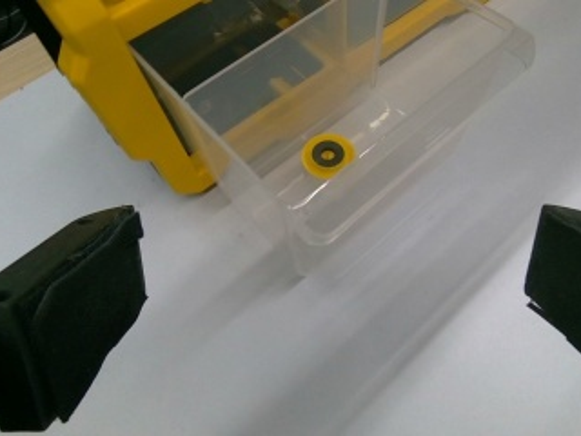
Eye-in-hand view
In the real scene, the spot at (494, 351) and the spot at (258, 235) are separated by 14 cm, point to point.
The camera is separated from the spot at (374, 178) by 13 cm.
Measured from the camera, the spot at (269, 402) is 19 cm away.
The spot at (494, 351) lies at roughly 19 cm from the camera.
The range from the camera to the spot at (516, 75) is 14 cm.
From the viewpoint of this photo, the spot at (258, 235) is 23 cm away.
The spot at (238, 415) sits 19 cm from the camera.
